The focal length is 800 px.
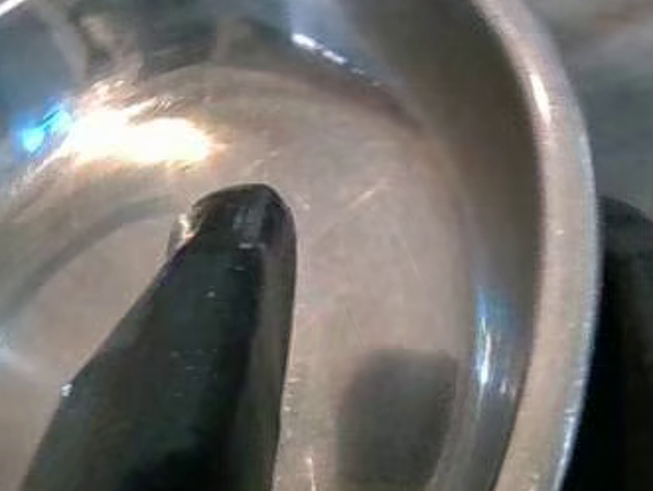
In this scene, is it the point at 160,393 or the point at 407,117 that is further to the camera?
the point at 407,117

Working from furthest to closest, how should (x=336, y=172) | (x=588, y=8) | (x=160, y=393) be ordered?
(x=336, y=172) → (x=588, y=8) → (x=160, y=393)

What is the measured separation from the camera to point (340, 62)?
15.3 centimetres

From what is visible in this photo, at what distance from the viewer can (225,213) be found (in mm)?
103

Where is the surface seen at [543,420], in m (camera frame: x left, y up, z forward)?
(-0.018, -0.014, 0.068)

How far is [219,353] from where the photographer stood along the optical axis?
68mm

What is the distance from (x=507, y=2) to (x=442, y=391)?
0.180 feet

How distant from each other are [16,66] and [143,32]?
3.1 centimetres

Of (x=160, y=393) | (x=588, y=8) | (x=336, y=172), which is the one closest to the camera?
(x=160, y=393)

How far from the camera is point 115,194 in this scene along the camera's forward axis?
0.175m

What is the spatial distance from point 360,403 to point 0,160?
119mm

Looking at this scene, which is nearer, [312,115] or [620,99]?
[620,99]

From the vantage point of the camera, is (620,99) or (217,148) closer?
(620,99)

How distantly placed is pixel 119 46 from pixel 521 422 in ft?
0.462

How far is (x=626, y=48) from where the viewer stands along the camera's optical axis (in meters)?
0.112

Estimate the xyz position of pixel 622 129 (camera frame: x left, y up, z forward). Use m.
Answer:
(-0.039, 0.015, 0.104)

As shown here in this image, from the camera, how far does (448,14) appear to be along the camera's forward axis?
0.121m

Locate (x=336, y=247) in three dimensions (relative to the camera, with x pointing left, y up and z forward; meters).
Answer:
(-0.002, 0.000, 0.134)

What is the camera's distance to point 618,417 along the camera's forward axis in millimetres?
74

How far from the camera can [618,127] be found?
4.08 inches

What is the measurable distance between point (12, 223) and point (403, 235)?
0.330 ft

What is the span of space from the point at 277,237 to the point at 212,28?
0.271 feet

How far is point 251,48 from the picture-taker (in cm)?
16.6
